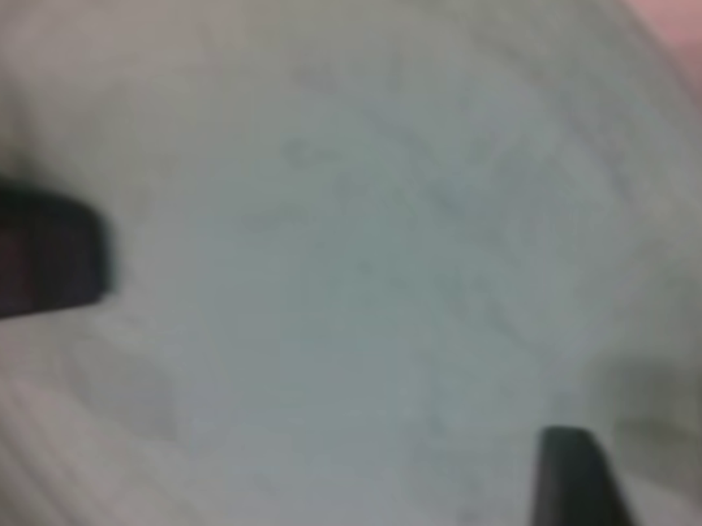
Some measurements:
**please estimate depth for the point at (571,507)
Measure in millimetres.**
Roughly 98mm from the viewpoint.

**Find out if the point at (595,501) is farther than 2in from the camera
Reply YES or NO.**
YES

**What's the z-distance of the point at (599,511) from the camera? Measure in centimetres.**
About 9.6cm.

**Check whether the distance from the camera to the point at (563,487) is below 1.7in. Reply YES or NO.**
NO

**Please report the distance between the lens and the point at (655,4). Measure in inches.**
The depth is 8.7in.

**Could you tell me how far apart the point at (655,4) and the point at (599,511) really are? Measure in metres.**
0.170m

